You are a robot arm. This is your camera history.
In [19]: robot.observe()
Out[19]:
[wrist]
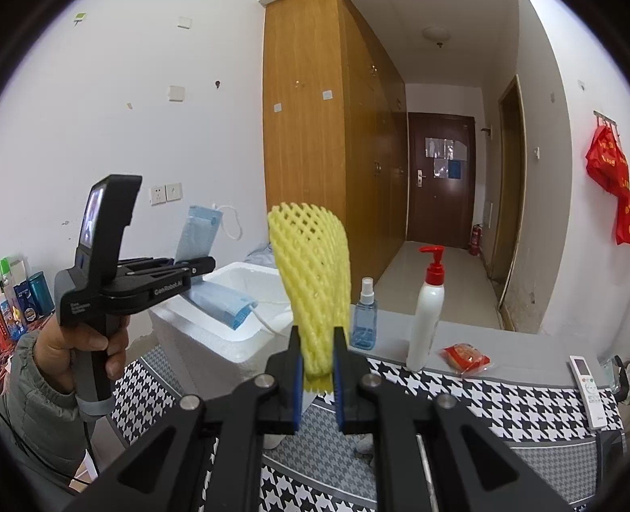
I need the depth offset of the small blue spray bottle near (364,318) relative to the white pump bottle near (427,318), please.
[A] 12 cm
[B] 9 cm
B
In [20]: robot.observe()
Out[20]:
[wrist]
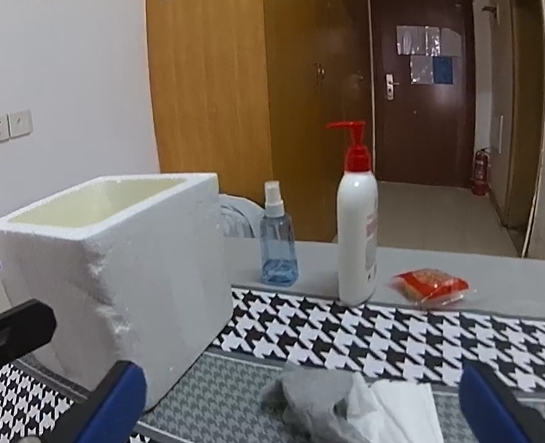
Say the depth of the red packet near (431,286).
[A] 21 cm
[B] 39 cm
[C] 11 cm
B
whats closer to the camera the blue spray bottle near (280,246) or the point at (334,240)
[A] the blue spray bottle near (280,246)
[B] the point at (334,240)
A
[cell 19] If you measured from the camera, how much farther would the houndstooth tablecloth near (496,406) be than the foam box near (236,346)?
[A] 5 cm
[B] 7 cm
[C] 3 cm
A
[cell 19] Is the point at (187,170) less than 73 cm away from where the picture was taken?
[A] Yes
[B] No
B
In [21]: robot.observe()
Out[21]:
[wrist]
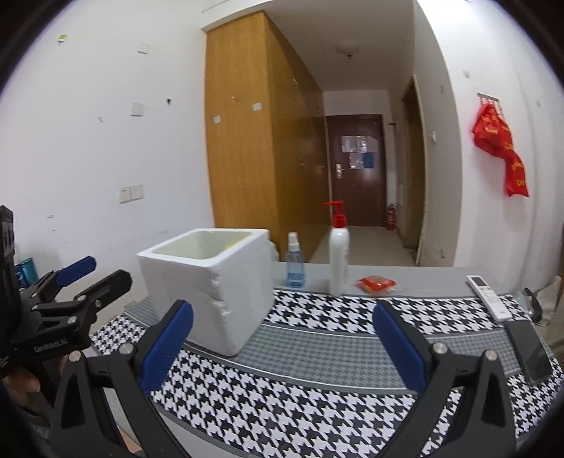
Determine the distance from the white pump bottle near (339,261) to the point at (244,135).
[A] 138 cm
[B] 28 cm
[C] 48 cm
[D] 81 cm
A
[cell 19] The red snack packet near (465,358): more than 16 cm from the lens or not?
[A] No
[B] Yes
B
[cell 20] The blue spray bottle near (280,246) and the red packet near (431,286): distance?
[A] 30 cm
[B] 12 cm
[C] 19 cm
C
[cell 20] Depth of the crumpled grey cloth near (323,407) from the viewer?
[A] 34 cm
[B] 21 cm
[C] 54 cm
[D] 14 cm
B
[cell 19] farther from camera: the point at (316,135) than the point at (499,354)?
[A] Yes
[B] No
A
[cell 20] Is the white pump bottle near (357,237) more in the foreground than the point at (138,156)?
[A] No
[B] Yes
B
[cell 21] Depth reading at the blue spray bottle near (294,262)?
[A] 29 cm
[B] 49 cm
B
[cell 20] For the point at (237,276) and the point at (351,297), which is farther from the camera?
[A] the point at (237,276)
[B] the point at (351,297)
A
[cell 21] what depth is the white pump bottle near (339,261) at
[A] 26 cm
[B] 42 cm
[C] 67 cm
B
